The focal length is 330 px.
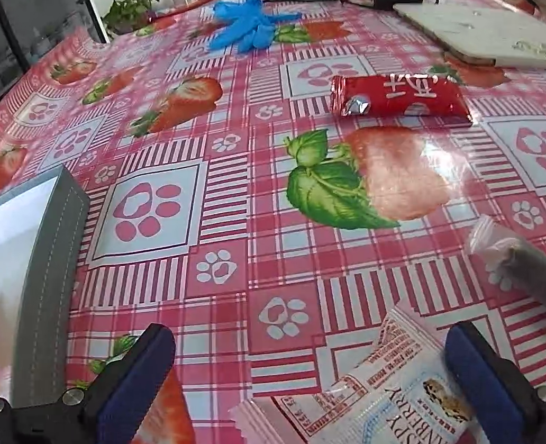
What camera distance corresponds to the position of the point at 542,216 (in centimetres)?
12.3

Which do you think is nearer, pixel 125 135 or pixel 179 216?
pixel 179 216

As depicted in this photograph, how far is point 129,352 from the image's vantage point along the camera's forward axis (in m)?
0.090

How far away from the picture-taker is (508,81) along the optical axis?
0.202 m

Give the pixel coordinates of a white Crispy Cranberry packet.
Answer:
[381, 424]

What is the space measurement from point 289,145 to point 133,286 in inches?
4.57

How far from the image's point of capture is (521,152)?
15.1cm

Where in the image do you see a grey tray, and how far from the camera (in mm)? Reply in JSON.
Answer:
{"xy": [53, 254], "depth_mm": 144}

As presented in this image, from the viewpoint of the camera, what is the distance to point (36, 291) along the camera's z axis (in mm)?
124

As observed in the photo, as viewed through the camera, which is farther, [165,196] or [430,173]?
[165,196]

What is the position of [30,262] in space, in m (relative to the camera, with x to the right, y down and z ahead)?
(-0.119, 0.018, 0.125)

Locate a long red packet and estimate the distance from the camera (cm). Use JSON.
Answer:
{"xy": [399, 96], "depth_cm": 17.9}

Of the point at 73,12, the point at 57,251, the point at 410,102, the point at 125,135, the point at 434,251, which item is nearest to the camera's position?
the point at 434,251

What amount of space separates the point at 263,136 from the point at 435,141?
0.343ft

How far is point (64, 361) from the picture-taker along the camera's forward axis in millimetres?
127

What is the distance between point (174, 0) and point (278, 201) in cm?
228.3

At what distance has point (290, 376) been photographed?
109 millimetres

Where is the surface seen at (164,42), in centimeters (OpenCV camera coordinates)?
(-16.8, -26.6, 41.4)

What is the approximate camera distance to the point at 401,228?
0.452 ft

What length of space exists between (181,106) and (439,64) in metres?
0.220
